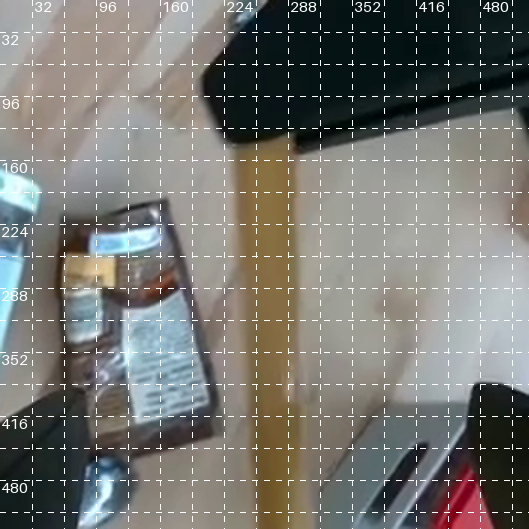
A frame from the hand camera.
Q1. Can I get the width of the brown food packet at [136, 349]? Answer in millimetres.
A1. 68

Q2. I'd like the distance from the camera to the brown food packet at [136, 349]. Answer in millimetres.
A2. 337

